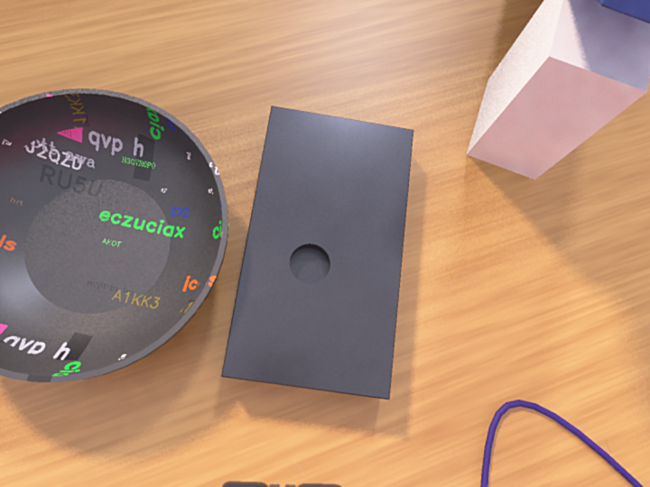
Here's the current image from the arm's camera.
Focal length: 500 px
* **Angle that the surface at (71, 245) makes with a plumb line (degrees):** 90
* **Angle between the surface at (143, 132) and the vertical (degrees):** 38
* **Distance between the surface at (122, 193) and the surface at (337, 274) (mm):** 114
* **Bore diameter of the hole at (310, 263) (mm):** 19
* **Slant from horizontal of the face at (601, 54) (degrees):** 0
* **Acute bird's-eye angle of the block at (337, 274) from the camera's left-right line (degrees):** 82
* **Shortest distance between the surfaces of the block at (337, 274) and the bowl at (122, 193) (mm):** 10
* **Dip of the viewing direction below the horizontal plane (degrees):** 73
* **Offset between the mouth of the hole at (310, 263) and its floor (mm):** 7
